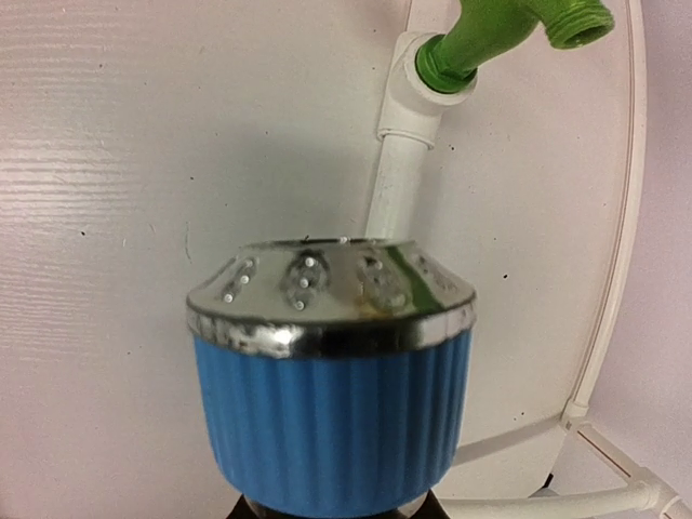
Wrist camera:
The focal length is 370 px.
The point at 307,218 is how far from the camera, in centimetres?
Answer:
Close to 19.9 centimetres.
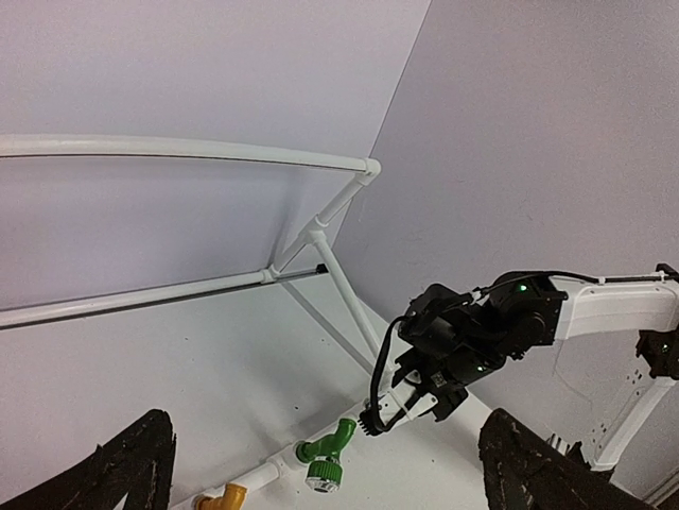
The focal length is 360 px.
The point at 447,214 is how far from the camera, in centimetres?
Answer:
Close to 77.4 centimetres.
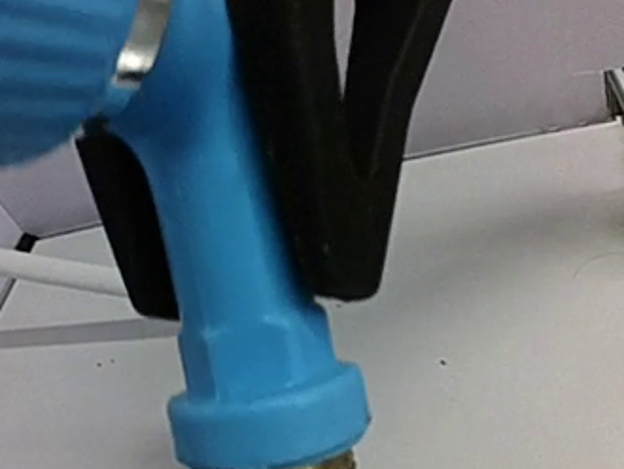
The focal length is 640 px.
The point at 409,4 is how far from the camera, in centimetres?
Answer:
Close to 10.4 centimetres.
